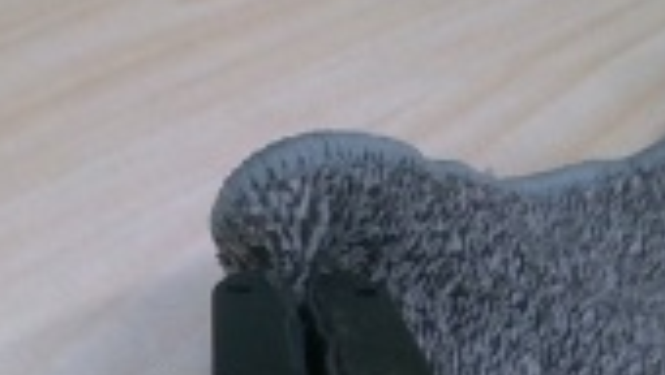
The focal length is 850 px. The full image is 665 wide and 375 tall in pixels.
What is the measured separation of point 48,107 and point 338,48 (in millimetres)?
71

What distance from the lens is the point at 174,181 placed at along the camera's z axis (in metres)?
0.182

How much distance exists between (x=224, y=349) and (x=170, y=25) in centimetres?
13.3

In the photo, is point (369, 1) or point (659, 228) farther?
point (369, 1)

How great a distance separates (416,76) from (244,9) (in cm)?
4.5

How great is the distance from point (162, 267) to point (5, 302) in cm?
3.2

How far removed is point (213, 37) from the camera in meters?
0.208

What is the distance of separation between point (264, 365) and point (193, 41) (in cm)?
13.2

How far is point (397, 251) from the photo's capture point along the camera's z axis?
0.164 meters

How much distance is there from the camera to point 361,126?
200 mm

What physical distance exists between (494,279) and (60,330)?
8.6 cm

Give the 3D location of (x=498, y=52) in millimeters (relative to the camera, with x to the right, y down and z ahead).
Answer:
(40, -32, 221)

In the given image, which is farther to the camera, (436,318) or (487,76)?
(487,76)

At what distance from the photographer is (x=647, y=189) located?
196 mm

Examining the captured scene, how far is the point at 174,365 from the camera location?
157 mm

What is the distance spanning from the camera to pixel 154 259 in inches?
6.69

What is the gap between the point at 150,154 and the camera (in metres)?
0.185

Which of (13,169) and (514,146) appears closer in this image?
(13,169)

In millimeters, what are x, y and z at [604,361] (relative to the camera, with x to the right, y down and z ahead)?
(53, 35, 172)

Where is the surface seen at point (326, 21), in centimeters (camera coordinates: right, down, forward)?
(-0.2, -4.0, 21.7)

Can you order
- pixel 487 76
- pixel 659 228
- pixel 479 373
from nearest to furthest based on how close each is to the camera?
1. pixel 479 373
2. pixel 659 228
3. pixel 487 76

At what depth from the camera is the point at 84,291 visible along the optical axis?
16.3 cm

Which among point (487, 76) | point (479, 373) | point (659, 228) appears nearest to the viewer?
point (479, 373)
